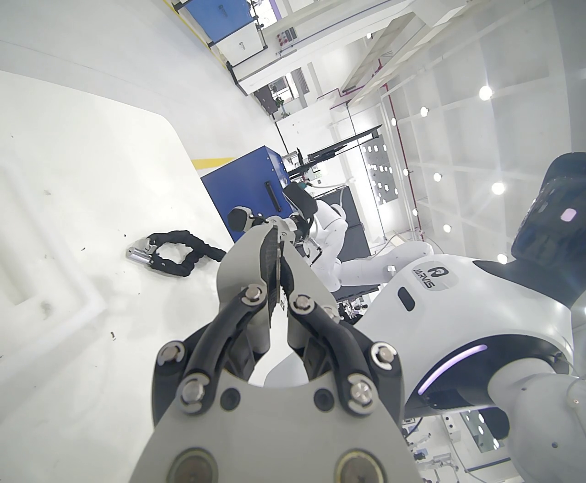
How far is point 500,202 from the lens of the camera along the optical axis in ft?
13.184

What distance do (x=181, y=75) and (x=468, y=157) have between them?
17.925 feet

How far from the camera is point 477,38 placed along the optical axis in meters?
3.243

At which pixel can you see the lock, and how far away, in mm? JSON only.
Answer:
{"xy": [173, 254], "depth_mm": 464}

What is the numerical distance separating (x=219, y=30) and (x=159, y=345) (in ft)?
16.441

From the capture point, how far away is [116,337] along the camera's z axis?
0.290 meters

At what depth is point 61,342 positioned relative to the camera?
22.7cm

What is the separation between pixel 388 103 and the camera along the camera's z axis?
20.146 ft

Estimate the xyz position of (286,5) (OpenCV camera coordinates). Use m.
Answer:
(0.123, -4.892, 4.137)

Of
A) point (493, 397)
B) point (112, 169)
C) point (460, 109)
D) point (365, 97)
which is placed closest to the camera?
point (493, 397)

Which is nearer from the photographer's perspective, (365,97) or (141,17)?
(141,17)

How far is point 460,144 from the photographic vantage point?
14.600ft

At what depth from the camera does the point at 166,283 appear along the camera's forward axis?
0.414 m

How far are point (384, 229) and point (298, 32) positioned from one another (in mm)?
5291

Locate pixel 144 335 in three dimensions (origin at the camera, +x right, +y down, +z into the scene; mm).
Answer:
(-211, 141, 331)

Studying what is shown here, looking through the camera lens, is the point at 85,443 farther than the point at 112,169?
No

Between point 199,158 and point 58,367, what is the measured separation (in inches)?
83.99

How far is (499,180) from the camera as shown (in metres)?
3.897
